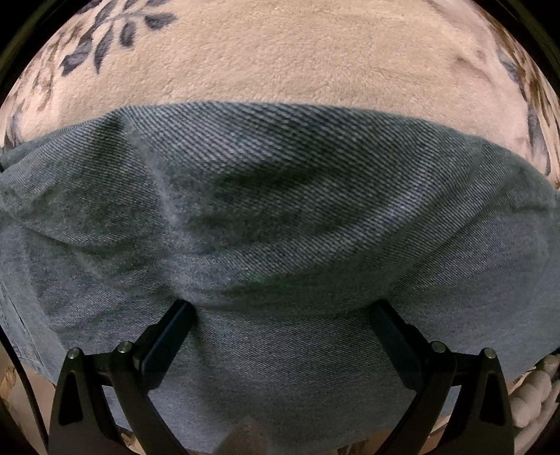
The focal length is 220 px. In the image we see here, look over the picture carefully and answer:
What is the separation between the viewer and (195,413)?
10.6 centimetres

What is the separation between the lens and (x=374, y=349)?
10.3cm

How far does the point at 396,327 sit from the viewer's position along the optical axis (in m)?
0.076

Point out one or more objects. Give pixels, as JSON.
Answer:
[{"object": "blue-grey denim pants", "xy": [280, 210]}]
